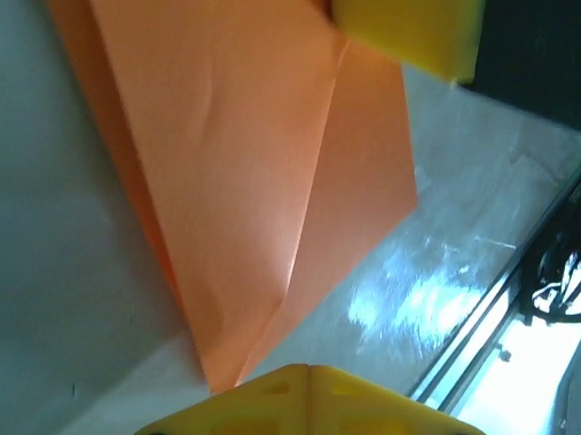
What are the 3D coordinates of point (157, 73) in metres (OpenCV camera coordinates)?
(-0.025, -0.028, 0.087)

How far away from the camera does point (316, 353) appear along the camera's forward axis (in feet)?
0.49

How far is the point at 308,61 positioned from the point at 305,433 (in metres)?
0.09

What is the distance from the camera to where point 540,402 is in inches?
18.46

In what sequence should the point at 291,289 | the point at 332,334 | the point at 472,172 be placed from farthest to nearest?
the point at 472,172
the point at 332,334
the point at 291,289

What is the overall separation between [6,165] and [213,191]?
0.04 m

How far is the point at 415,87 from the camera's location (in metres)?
0.15

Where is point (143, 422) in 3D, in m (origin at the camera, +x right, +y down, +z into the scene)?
(-0.034, 0.048, 0.106)

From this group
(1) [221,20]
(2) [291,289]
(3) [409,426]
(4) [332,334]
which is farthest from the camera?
(4) [332,334]

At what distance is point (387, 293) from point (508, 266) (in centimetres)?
13.9

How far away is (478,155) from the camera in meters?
0.20

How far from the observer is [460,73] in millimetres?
95

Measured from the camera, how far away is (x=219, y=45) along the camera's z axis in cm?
9.5

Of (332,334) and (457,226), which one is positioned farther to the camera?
(457,226)

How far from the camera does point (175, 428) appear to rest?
66mm

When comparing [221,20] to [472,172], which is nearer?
[221,20]

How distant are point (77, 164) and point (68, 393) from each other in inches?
1.81

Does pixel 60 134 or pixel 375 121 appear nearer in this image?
pixel 60 134

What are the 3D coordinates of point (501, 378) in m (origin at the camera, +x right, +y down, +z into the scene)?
(0.158, 0.121, 0.329)

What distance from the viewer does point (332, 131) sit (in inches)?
4.98

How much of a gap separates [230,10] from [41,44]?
3.8 centimetres

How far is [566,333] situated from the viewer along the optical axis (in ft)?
1.57

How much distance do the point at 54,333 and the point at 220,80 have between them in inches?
2.37
